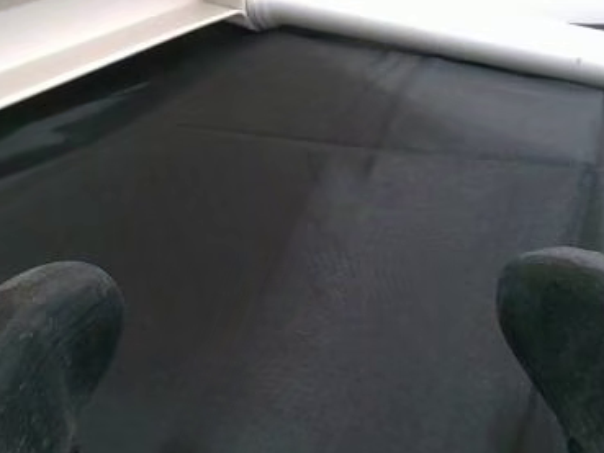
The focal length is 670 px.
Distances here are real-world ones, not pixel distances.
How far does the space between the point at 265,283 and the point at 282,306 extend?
1.3 cm

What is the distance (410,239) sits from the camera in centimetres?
26.2

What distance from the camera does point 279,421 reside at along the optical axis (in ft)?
0.615

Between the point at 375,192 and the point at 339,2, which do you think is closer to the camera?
the point at 375,192

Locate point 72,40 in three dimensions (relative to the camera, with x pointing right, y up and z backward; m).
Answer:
(-0.122, 0.100, -0.344)

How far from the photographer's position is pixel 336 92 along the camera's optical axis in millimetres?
373

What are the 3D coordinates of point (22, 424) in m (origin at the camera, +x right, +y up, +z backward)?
(-0.030, -0.021, -0.068)

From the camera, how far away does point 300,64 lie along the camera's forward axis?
404 mm

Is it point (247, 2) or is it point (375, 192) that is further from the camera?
point (247, 2)

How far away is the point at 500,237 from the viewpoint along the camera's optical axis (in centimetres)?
26.5

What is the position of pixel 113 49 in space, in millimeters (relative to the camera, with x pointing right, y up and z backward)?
(-104, 97, -357)

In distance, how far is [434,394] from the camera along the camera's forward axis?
7.77 inches

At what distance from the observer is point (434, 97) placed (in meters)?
0.371

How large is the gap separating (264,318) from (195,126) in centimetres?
14.1

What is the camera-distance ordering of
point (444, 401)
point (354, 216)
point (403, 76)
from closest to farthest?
point (444, 401) → point (354, 216) → point (403, 76)

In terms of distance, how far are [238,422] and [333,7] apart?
32.0 cm

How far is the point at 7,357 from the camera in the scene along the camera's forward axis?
0.068 meters

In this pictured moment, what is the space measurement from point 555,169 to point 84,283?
0.876ft

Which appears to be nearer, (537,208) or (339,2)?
(537,208)

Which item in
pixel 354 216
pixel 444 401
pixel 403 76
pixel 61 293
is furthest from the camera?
pixel 403 76

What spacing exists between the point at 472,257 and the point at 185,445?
0.429 ft

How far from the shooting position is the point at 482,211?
0.918 feet

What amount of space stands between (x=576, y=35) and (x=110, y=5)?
0.892ft
